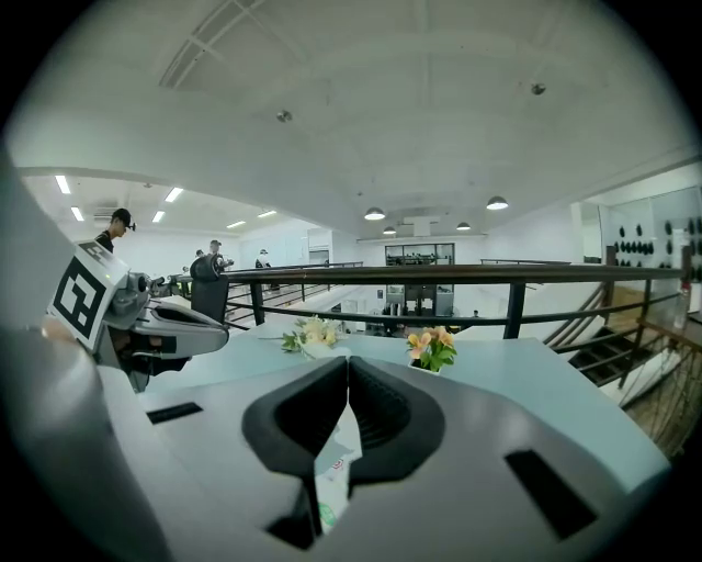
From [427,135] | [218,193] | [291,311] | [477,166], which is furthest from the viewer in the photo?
[477,166]

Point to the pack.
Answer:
(332,471)

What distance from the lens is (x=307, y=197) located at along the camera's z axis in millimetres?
3915

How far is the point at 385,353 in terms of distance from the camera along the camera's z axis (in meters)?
0.481

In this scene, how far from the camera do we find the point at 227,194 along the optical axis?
7.435 feet

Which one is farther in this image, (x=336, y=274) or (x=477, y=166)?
(x=477, y=166)

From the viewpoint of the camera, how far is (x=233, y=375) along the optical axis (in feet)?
1.143

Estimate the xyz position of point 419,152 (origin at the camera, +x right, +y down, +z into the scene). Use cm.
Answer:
(143.9, -268.5, 291.3)

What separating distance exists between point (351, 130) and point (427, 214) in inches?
165.61

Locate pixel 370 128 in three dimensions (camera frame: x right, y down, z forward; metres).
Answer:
(0.320, -2.677, 2.392)

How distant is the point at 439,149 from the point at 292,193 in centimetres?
339.0

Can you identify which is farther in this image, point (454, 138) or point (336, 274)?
point (454, 138)

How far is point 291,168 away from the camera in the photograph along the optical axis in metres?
3.050

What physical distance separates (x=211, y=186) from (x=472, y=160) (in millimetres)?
5208

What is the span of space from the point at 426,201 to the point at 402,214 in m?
1.069

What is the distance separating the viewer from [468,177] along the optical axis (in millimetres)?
3422

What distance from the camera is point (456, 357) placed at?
0.417 m

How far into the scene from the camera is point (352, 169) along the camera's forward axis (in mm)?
3579
